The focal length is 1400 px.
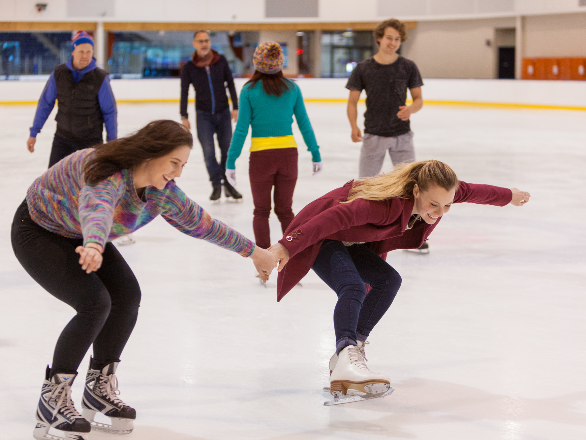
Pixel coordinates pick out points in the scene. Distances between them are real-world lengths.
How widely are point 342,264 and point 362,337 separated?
270 mm

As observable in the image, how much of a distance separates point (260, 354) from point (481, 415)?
1.21 meters

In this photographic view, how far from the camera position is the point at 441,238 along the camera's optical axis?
363 inches

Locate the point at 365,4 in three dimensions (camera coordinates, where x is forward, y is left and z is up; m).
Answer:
(41.31, -2.15, 6.35)

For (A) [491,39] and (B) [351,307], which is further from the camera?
(A) [491,39]

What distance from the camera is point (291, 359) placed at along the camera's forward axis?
509 cm

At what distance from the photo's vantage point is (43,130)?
23.2 metres

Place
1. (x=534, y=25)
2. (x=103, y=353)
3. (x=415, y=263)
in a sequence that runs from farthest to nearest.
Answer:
1. (x=534, y=25)
2. (x=415, y=263)
3. (x=103, y=353)

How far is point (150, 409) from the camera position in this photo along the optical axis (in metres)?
4.27

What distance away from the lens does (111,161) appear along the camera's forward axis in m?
3.49

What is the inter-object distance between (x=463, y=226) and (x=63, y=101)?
10.6 ft

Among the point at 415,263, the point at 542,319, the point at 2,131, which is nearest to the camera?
the point at 542,319

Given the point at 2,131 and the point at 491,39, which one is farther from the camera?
the point at 491,39

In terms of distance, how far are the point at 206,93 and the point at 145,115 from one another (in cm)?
1772

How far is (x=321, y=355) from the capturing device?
16.9 feet

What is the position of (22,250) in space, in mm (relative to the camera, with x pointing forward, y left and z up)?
(3738, 719, -80)

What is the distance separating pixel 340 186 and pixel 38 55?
27.0 metres

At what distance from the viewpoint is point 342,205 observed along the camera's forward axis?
4.31 meters

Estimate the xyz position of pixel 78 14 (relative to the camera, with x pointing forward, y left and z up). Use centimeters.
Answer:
(3911, 598, 573)

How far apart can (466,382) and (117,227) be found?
1490 millimetres

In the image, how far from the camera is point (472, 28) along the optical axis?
40706 millimetres

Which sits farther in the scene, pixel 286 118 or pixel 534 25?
pixel 534 25

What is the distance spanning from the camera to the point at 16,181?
12967 millimetres
